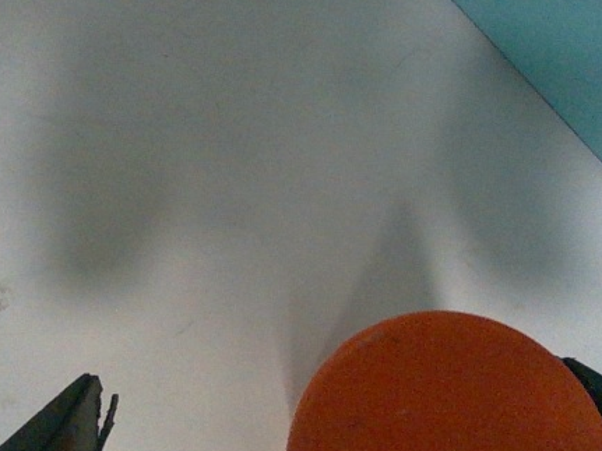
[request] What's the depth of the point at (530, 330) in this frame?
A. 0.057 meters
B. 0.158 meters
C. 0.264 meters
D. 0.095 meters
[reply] B
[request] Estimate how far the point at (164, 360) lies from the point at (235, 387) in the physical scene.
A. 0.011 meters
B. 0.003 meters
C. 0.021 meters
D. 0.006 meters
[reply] C
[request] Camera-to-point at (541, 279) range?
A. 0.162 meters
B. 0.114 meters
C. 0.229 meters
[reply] A
